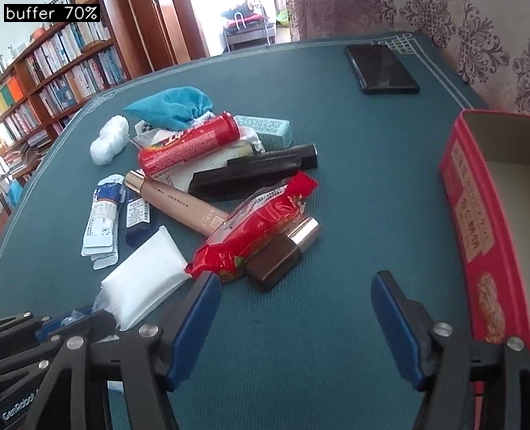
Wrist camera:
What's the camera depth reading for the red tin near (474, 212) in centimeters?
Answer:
approx. 14.1 centimeters
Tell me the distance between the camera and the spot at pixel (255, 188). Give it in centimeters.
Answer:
approx. 22.9 centimeters
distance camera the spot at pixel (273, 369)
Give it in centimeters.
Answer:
approx. 15.2 centimeters
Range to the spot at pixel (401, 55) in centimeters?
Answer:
approx. 35.5 centimeters
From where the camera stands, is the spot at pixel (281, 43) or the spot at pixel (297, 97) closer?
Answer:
the spot at pixel (297, 97)
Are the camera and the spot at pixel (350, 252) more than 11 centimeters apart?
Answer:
yes
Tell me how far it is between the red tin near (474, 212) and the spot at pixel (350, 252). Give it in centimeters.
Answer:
approx. 9.2 centimeters
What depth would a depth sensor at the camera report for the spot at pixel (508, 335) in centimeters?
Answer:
approx. 8.7 centimeters
